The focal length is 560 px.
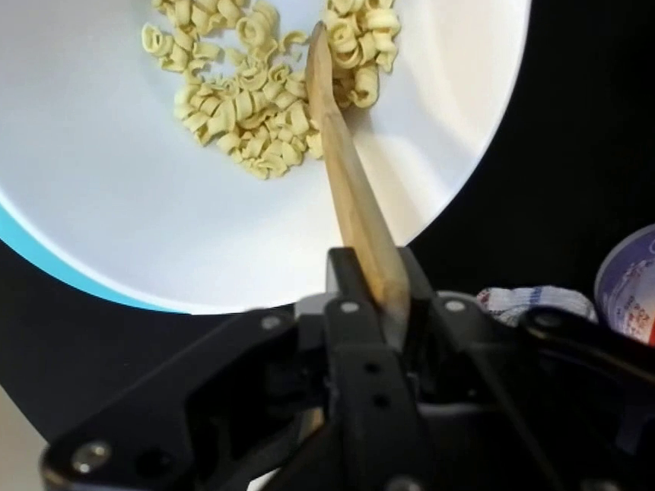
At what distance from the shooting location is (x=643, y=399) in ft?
0.363

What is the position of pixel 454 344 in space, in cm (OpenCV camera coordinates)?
(2.5, 2.0, 11.6)

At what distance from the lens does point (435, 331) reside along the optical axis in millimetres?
128

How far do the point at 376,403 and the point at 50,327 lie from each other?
1.719ft

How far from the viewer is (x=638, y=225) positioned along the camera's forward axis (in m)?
0.436

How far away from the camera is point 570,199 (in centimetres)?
43.2

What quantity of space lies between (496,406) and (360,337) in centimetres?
3.1

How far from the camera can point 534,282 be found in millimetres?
463

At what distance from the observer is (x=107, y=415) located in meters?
0.091

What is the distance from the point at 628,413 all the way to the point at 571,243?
35.8 cm

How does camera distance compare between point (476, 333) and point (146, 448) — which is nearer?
point (146, 448)

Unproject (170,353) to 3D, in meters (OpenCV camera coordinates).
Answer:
(-0.152, 0.105, 0.528)

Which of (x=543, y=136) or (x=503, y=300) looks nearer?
(x=543, y=136)

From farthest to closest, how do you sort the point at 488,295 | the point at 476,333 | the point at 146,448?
the point at 488,295 > the point at 476,333 > the point at 146,448

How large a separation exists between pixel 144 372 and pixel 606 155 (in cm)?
44.2

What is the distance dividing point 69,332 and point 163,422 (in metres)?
0.499

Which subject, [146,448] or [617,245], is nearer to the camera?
[146,448]

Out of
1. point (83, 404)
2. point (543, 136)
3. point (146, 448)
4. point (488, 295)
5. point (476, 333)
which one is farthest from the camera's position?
point (83, 404)

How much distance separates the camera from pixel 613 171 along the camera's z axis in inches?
16.55

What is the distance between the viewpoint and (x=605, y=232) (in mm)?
441

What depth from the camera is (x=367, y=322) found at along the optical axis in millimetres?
124

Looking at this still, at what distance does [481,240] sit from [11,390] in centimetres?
50.1

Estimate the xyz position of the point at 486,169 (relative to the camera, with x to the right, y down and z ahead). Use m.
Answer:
(0.117, -0.057, 0.428)
